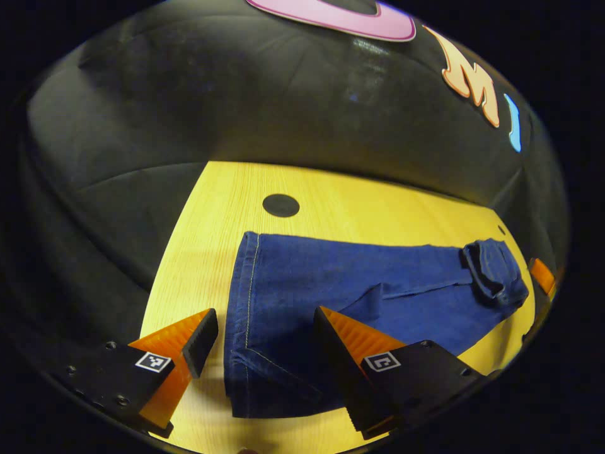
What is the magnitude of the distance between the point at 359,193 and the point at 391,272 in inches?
7.95

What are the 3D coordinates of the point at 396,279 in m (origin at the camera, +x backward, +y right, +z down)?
(-0.210, 0.112, 0.066)

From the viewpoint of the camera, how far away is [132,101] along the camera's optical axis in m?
0.170

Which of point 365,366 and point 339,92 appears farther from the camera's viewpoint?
point 339,92

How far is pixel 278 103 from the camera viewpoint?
25.5 cm

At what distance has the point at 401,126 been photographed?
299mm

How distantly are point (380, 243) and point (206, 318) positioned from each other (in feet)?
0.772

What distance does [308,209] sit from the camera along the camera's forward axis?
0.293m

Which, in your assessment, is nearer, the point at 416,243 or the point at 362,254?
the point at 362,254

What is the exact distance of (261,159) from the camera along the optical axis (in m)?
0.356

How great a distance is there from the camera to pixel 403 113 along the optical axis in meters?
0.274

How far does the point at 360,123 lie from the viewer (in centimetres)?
29.8

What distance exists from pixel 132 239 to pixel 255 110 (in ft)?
1.404

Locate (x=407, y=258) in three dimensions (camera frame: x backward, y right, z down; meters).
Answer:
(-0.244, 0.143, 0.046)

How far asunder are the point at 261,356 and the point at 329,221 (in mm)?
211

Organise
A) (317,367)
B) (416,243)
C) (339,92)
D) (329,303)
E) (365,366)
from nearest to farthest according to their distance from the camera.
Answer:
(365,366) → (317,367) → (329,303) → (339,92) → (416,243)

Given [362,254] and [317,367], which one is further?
[362,254]

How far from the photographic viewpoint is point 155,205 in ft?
1.154

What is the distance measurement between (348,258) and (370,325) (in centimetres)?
8.7

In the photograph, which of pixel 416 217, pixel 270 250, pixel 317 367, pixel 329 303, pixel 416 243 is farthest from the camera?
pixel 416 217

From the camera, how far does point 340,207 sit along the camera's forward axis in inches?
12.50

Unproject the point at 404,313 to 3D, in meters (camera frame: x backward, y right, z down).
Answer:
(-0.174, 0.111, 0.099)

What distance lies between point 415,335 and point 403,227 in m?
0.209
